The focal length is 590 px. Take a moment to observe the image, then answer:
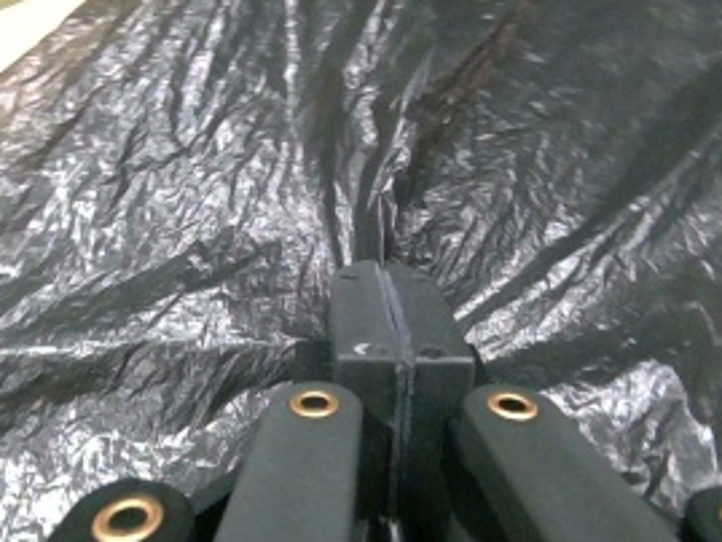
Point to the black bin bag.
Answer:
[157, 186]

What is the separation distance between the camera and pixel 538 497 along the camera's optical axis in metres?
0.058

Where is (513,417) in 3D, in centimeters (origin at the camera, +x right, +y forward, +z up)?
(1.8, 7.0, -1.7)

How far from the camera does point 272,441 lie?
0.065 m

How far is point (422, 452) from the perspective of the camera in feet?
0.262

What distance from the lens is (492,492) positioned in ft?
0.207

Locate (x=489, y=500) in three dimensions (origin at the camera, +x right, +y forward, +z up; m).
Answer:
(0.014, 0.063, -0.024)

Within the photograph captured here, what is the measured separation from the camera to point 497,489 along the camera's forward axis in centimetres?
6.2

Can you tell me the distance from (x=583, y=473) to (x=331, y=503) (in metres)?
0.026

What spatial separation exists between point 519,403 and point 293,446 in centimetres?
2.8

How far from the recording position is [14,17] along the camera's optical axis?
0.537 feet

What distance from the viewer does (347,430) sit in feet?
0.220

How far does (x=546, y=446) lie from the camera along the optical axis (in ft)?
0.213

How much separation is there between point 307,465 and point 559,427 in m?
0.029
